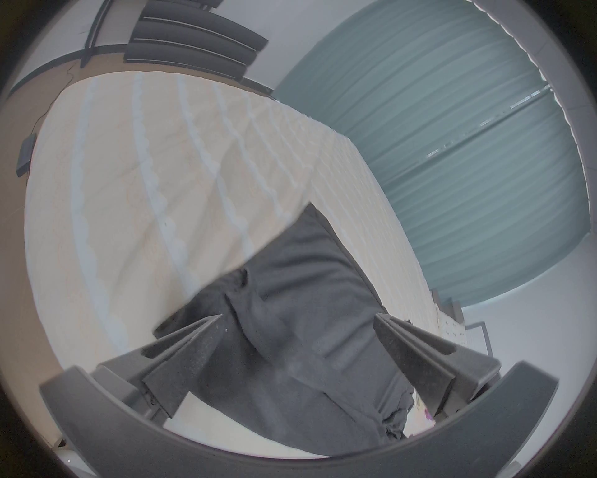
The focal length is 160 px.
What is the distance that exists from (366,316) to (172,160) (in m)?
0.383

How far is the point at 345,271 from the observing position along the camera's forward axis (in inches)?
10.99

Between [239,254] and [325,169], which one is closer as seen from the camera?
[239,254]

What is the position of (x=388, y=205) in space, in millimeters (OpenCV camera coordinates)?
(639, -236, 1027)

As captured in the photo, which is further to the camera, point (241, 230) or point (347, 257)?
point (347, 257)

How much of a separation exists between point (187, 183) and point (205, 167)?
37mm

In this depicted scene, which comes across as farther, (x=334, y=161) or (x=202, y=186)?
(x=334, y=161)

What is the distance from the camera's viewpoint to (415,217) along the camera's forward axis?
1287 mm

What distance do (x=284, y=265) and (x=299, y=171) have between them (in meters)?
0.222

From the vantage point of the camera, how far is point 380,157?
1.284 m

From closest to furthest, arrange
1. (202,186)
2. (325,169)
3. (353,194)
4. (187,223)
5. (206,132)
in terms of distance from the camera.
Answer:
(187,223) < (202,186) < (206,132) < (325,169) < (353,194)

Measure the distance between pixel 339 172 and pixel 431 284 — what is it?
69.09 inches

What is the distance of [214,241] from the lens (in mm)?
152

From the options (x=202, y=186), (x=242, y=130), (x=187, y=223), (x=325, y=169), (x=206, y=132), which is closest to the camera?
(x=187, y=223)

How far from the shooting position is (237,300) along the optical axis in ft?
0.468

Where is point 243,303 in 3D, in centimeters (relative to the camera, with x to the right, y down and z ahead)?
(-5.2, 6.2, 14.5)

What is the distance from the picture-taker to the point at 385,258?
0.500m

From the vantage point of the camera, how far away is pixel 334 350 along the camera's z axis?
19.2 centimetres

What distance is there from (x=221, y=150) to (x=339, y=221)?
27.4cm

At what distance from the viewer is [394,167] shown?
1.245 m

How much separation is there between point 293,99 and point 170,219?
2138 mm

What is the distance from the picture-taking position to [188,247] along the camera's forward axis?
132 mm

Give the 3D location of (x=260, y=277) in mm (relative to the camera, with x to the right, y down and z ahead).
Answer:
(-40, 42, 170)
